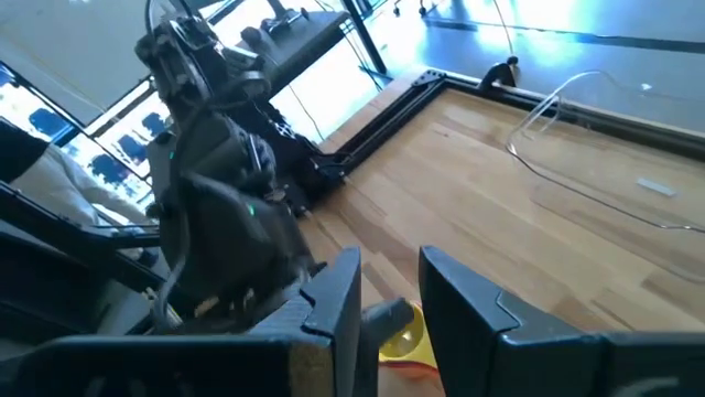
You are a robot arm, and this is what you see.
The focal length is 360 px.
Question: Is the point at (259, 173) or is the point at (404, 78) the farther one from the camera?
[A] the point at (259, 173) [B] the point at (404, 78)
Answer: B

Question: Is the point at (156, 286) or is the point at (238, 180) the farther one from the camera?
[A] the point at (156, 286) [B] the point at (238, 180)
Answer: A

Question: Is the point at (533, 277) or is the point at (367, 50) the farther one from the camera?
[A] the point at (533, 277) [B] the point at (367, 50)
Answer: B

Question: What is the true 3D distance from the point at (238, 180) to the point at (404, 78)?
[A] 1469 millimetres [B] 3057 millimetres [C] 339 millimetres [D] 706 millimetres
Answer: D

Question: how far away is the point at (533, 277) from the point at (259, 173)
[A] 231 millimetres [B] 360 millimetres
Answer: B

Question: How far is the point at (422, 243) from where the picture was taken?
[A] 1026 millimetres [B] 564 millimetres
Answer: B

Question: Give me the direct distance from the point at (156, 286) to the point at (422, 243).
[A] 510 millimetres [B] 249 millimetres
Answer: A

